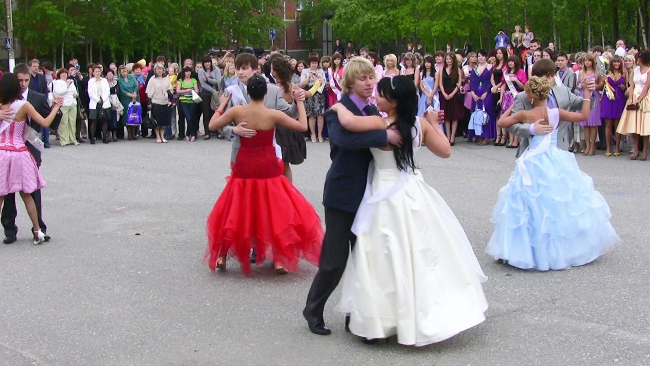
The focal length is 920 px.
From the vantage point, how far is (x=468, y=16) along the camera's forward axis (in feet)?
191

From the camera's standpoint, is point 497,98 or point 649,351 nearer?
point 649,351

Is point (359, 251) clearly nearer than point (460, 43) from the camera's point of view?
Yes

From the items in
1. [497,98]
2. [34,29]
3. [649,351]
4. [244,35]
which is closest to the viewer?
[649,351]

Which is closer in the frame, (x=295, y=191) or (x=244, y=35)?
(x=295, y=191)

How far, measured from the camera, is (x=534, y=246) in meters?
7.84

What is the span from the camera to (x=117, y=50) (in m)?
69.4

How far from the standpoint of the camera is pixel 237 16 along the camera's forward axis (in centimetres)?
7270

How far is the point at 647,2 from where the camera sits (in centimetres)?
4194

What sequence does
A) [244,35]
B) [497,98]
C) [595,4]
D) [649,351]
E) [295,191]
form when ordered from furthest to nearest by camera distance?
[244,35]
[595,4]
[497,98]
[295,191]
[649,351]

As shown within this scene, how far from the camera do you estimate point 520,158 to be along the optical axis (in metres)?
8.24

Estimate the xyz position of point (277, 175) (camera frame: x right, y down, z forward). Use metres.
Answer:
(-0.41, -0.07, 7.98)

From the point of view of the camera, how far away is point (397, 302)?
5.70m

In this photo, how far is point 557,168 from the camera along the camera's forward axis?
8.02m

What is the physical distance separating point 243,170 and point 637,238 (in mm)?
3966

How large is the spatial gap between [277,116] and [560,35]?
58.4m

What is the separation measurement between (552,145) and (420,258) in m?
3.01

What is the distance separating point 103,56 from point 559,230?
6804 cm

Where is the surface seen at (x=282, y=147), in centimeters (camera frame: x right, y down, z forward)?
(-44, -37, 957)

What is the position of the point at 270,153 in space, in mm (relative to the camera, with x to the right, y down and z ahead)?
(-464, -252, 7932)

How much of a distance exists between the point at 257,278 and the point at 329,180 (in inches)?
83.7

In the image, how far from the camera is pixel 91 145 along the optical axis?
784 inches

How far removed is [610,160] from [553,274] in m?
8.20
